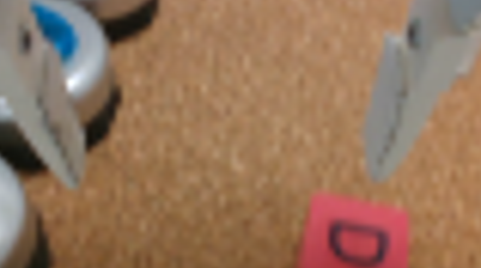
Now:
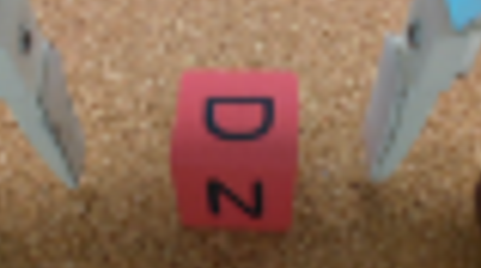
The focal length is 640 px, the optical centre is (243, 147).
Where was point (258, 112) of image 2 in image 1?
[374, 243]
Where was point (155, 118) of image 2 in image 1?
[269, 212]
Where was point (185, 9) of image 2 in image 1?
[302, 114]
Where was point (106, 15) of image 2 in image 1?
[235, 108]
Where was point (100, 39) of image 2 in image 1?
[228, 130]
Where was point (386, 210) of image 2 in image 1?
out of view
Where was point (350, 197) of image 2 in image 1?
out of view
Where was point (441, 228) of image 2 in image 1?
out of view
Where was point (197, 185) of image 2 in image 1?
out of view
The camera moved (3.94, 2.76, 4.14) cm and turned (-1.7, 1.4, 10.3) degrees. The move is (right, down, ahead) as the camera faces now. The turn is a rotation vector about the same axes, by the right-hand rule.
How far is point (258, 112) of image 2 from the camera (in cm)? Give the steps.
In image 1: (374, 243)
Lens distortion: small
Corrected for the turn = (374, 243) rotated by (1.7, -1.4, -10.3) degrees = (371, 200)
Parallax in x = 371 - 258 = 113 px
Pixels from centre = 371 - 243 = 128 px
Depth = (focal length · move right - pixels from centre · move ahead) / parallax = (640 · 3.94 - 128 · 4.14) / 113 = (2521.6 - 529.92) / 113 = 1991.68 / 113 = 17.6 cm
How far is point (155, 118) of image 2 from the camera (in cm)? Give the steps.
In image 1: (269, 212)
Lens distortion: small
Corrected for the turn = (269, 212) rotated by (1.7, -1.4, -10.3) degrees = (263, 189)
Parallax in x = 263 - 155 = 108 px
Pixels from centre = 263 - 243 = 20 px
Depth = (focal length · move right - pixels from centre · move ahead) / parallax = (640 · 3.94 - 20 · 4.14) / 108 = (2521.6 - 82.8) / 108 = 2438.8 / 108 = 22.6 cm
